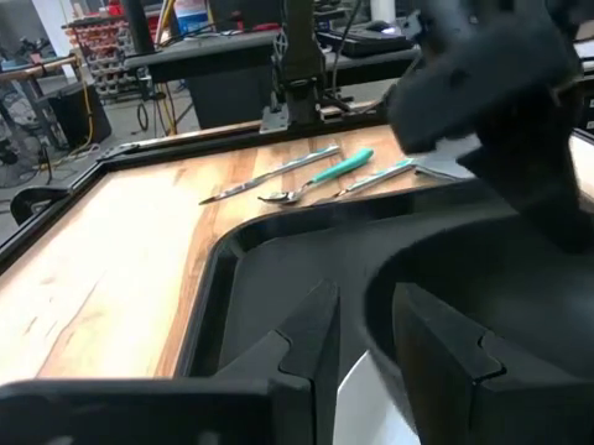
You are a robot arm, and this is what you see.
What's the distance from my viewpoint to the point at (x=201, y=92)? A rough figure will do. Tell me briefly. About 81 in from the camera.
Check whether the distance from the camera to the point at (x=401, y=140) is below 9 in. yes
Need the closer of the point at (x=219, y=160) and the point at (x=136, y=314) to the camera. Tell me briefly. Closer: the point at (x=136, y=314)
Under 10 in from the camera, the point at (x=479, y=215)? no
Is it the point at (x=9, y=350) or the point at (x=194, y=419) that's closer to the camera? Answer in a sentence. The point at (x=194, y=419) is closer.
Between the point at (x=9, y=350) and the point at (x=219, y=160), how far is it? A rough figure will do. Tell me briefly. Close to 17 in.
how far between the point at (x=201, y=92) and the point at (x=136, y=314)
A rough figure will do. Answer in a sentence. That's roughly 74 in.
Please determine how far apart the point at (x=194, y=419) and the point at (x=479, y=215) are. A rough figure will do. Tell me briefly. Approximately 16 in.
